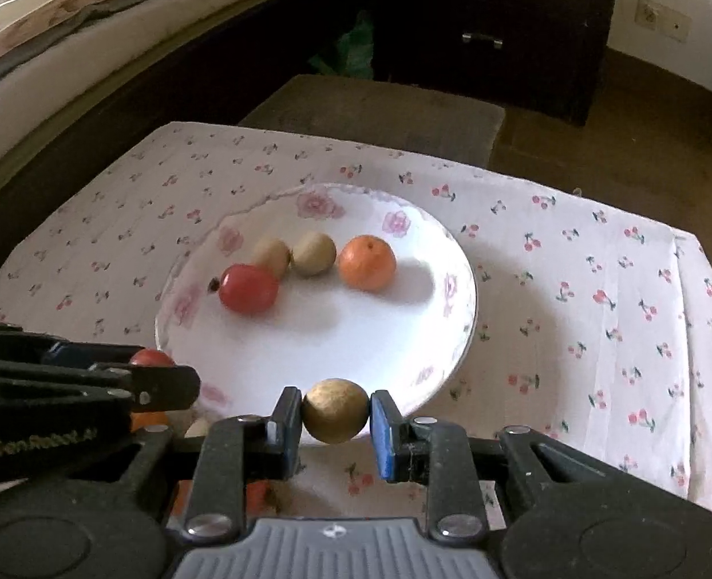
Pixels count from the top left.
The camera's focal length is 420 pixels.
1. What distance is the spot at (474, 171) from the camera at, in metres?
0.339
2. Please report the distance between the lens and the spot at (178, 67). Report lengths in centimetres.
46.2
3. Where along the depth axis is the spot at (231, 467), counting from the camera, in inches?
2.9
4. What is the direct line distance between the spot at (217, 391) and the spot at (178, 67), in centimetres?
44.8
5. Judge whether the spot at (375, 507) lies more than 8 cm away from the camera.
yes
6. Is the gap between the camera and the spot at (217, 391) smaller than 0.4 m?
yes
